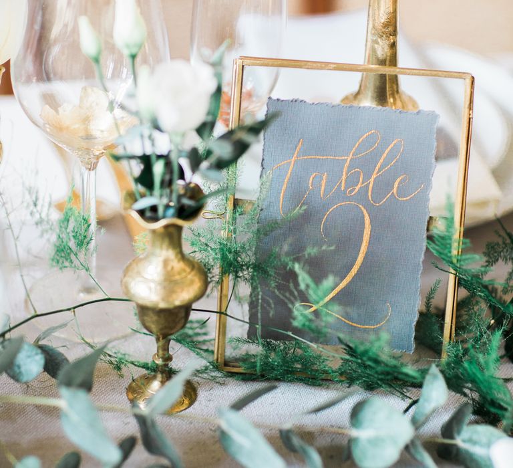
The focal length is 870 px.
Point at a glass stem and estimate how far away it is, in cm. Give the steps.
Position in the image: (92, 226)
Edge pixels: (89, 164), (91, 292)
Apparent size = √((91 - 89)² + (292 - 164)²) = 128 px
Real size ≈ 10.1 cm
Depth = focal length × real size / apparent size = 870 × 10.1 / 128 = 68.6 cm
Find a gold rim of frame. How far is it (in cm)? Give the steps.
Position in the image: (459, 182)
Edge pixels: (238, 370), (422, 70)
Apparent size = √((422 - 238)² + (370 - 70)²) = 352 px
Real size ≈ 24.2 cm
Depth = focal length × real size / apparent size = 870 × 24.2 / 352 = 59.8 cm
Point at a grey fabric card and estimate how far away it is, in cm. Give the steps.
Position in the image: (351, 213)
Edge pixels: (340, 105), (359, 337)
Apparent size = √((359 - 340)² + (337 - 105)²) = 233 px
Real size ≈ 16.0 cm
Depth = focal length × real size / apparent size = 870 × 16.0 / 233 = 59.7 cm
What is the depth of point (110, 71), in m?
0.66
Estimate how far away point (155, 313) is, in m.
0.53
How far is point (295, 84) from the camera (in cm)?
81.7
